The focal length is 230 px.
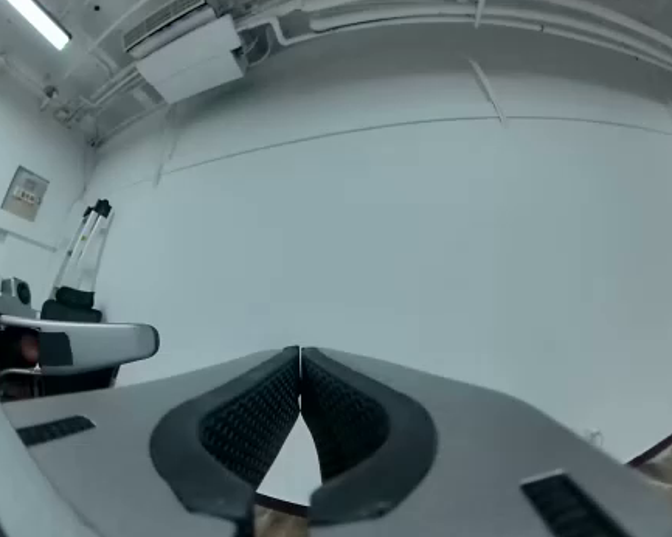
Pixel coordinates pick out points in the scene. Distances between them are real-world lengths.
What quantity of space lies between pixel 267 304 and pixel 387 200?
2.528 ft

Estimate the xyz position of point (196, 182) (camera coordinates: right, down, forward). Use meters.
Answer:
(-0.968, -0.585, 1.372)

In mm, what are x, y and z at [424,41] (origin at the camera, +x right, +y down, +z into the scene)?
(772, -1702, 1290)

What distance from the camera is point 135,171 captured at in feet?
5.16

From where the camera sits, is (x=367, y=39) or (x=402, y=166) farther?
(x=367, y=39)

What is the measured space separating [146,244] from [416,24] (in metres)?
2.85

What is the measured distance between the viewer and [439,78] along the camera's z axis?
1204mm

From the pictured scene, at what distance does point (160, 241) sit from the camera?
132.6 centimetres

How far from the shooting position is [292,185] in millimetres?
1223

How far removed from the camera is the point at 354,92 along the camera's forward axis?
4.233ft

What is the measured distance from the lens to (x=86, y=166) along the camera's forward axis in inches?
69.24

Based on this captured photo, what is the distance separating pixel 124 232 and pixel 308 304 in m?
1.67

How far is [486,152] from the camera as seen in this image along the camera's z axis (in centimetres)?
106.6

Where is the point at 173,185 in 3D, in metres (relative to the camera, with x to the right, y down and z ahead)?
(-1.217, -0.599, 1.419)

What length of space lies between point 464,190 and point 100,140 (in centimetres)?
393.0

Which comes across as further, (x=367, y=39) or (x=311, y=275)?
(x=367, y=39)

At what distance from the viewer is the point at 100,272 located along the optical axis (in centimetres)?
140.8

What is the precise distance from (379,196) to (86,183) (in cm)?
340.6

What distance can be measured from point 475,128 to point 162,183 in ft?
7.24

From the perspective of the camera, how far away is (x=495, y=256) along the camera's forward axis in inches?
38.37

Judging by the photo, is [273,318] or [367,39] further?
[367,39]
